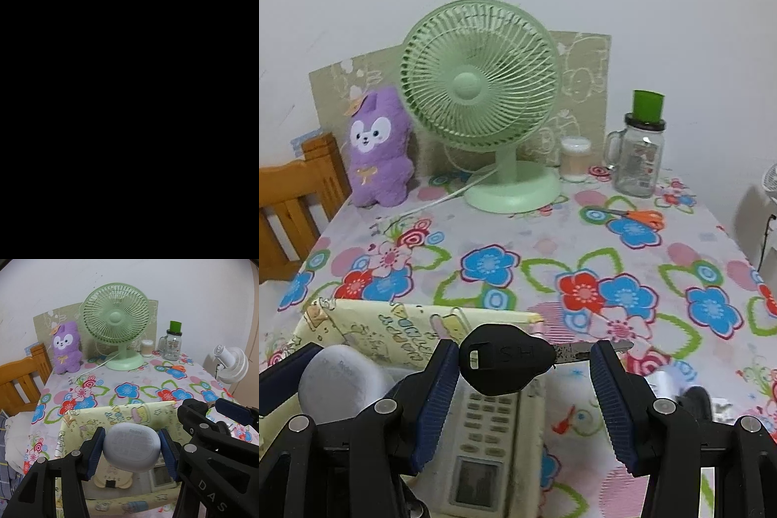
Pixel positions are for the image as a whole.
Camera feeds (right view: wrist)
Please tell me whether the table located at (x=577, y=248) or the black-headed key located at (x=512, y=359) is farther from the camera. Format: JSON
Answer: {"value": "table"}
Tell me: the green fan located at (x=478, y=80) or the green lid located at (x=648, y=107), which is nearer the camera? Format: JSON
Answer: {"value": "green fan"}
what depth is the cream remote control located at (x=485, y=446) at
(Unit: mm) No need to be exact. Format: JSON
Answer: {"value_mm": 193}
closest to cam between the case located at (x=344, y=377) and the purple plush located at (x=379, y=144)? Format: JSON
Answer: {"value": "case"}
Between the spot at (x=671, y=333) and the spot at (x=695, y=98), which is nearer the lens? Format: JSON
Answer: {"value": "spot at (x=671, y=333)"}
Distance of the spot at (x=401, y=31) from the lens? (Unit: mm) No need to be exact. Format: JSON
Answer: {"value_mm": 411}
